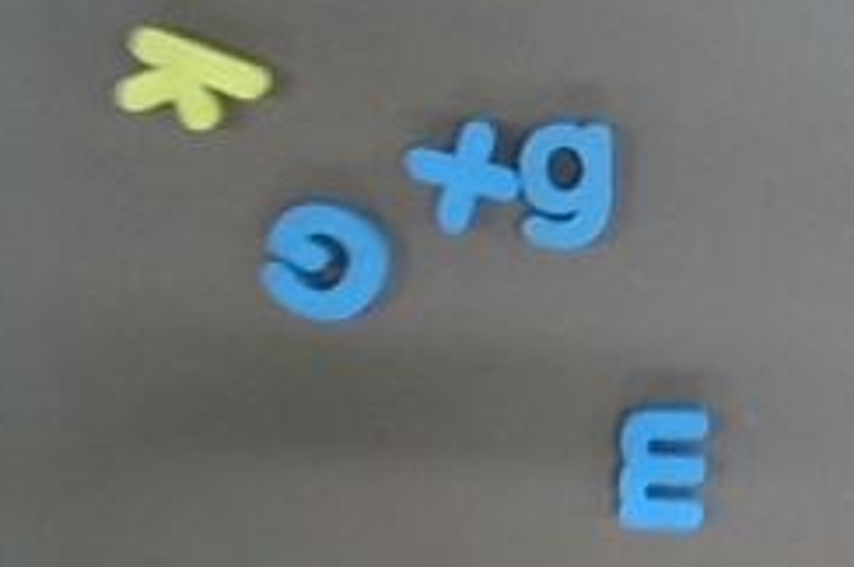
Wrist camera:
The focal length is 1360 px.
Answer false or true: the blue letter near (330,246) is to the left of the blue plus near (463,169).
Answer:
true
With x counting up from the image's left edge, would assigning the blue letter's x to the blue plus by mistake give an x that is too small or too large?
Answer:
too small
